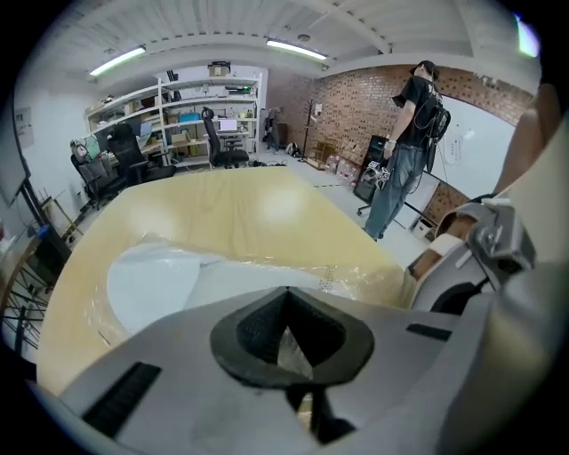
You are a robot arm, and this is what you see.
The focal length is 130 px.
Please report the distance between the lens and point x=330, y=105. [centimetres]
Approx. 261.5 centimetres
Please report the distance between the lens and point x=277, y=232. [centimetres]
Approx. 20.5 centimetres
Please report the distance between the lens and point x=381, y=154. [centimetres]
Approx. 158.8 centimetres
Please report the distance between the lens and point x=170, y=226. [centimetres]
Approx. 18.9 centimetres
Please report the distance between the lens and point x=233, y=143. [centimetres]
Approx. 194.6 centimetres
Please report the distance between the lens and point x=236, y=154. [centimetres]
Approx. 181.1 centimetres
